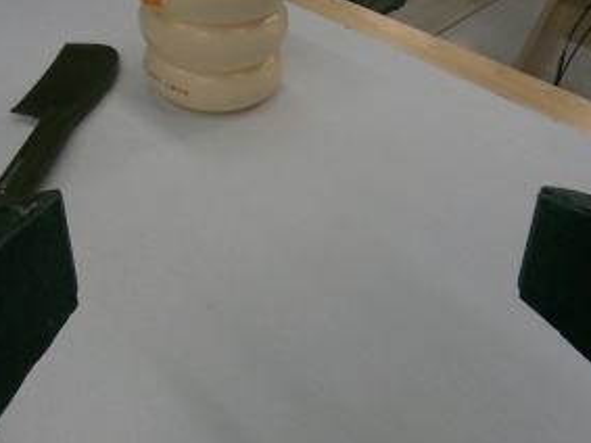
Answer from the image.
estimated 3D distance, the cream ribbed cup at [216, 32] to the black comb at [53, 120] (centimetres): 11.8
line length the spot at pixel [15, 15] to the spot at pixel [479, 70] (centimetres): 43.5
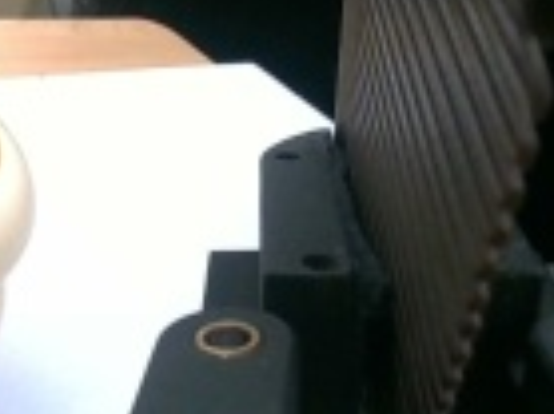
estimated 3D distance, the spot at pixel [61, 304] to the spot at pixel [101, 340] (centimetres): 2.3
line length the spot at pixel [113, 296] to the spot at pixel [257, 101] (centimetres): 25.5
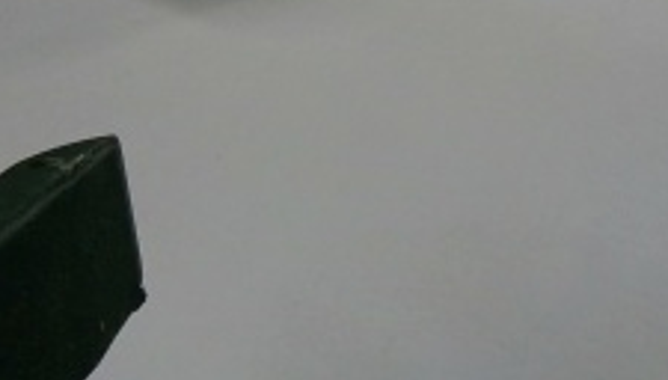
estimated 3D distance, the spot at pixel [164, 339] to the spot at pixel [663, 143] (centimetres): 17.5
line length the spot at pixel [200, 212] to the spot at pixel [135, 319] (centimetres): 4.4
